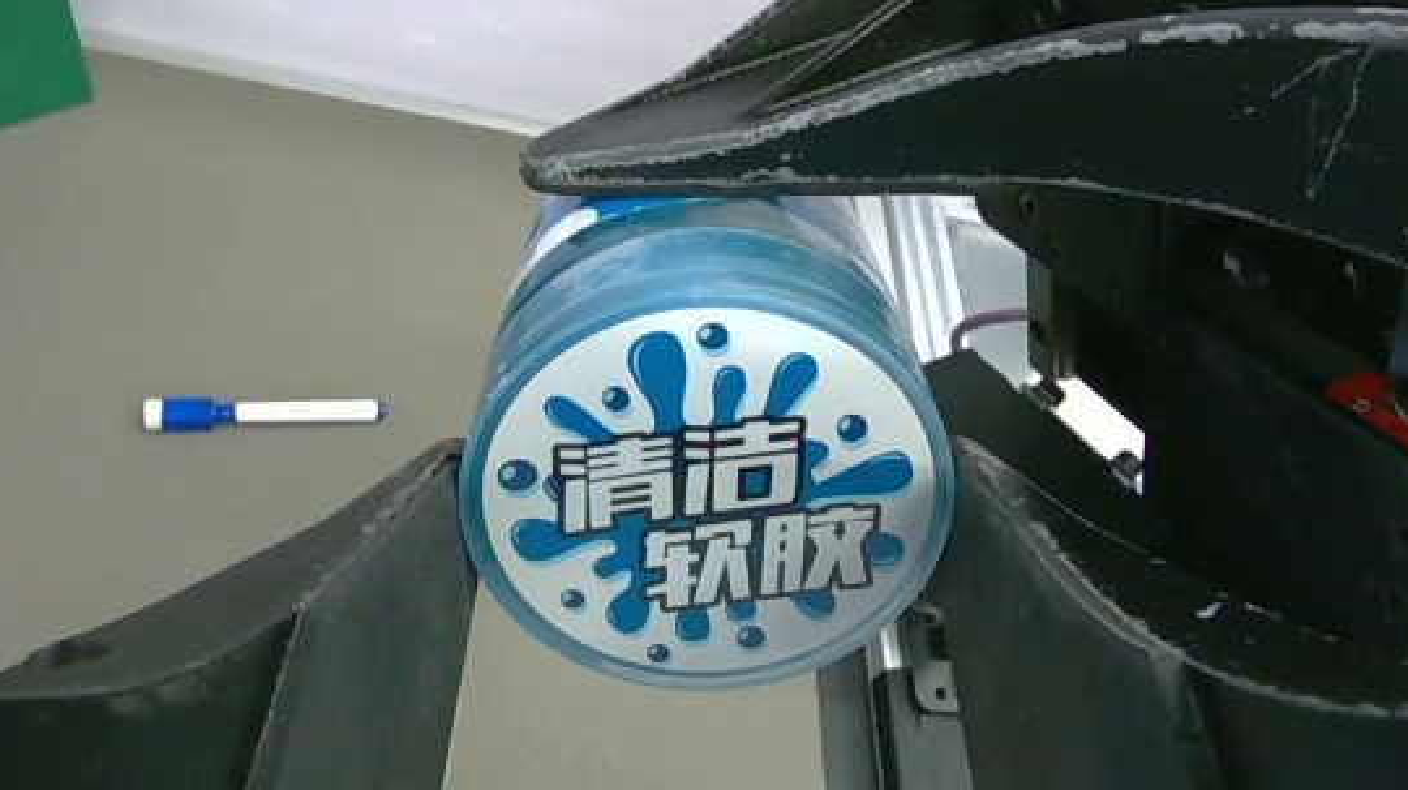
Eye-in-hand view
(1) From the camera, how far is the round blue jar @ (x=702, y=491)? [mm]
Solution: Roughly 131 mm from the viewpoint.
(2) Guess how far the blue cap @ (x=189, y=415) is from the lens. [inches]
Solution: Depth: 19 in.
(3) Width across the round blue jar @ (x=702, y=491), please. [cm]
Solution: About 6 cm.
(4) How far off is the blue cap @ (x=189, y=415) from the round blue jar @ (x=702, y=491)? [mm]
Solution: The distance is about 435 mm.
